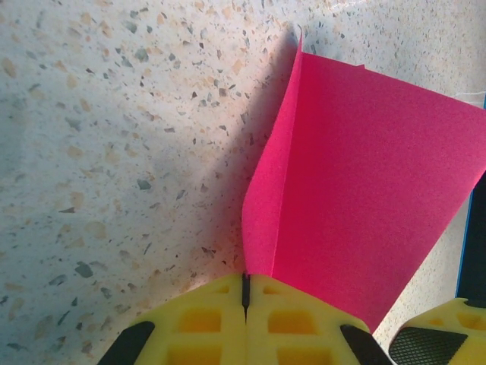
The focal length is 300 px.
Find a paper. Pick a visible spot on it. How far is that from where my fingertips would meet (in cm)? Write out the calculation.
Where the fingertips would meet: at (247, 290), depth ~ 9.3 cm
Paper: at (373, 159), depth ~ 10.7 cm
Forward = object depth - fingertip depth = 10.7 - 9.3 = 1.4 cm
Right of the fingertips ~ 4.6 cm
Down from the fingertips ~ -4.2 cm
Straight-line distance = sqrt(forward**2 + right**2 + down**2) = sqrt(1.4**2 + 4.6**2 + (-4.2)**2) = 6.4 cm
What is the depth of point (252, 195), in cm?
9.8
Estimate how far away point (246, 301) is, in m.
0.073
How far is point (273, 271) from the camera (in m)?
0.120
